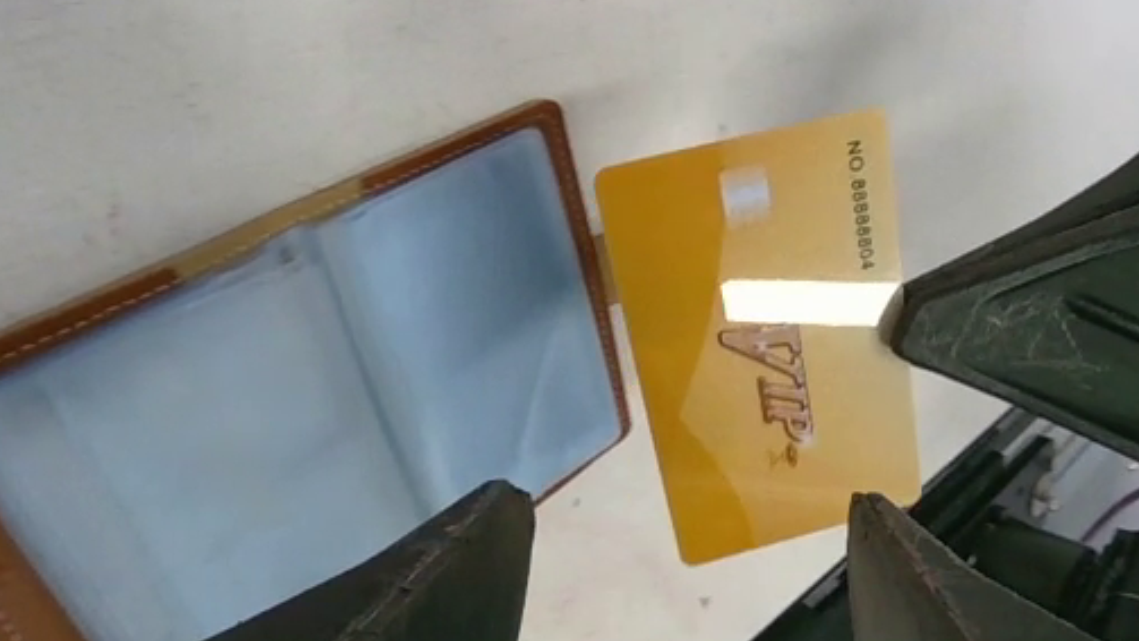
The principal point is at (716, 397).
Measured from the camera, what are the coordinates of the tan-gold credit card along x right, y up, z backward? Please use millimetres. 5, 32, -180
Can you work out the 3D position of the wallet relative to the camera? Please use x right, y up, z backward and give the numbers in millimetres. -113, -13, -190
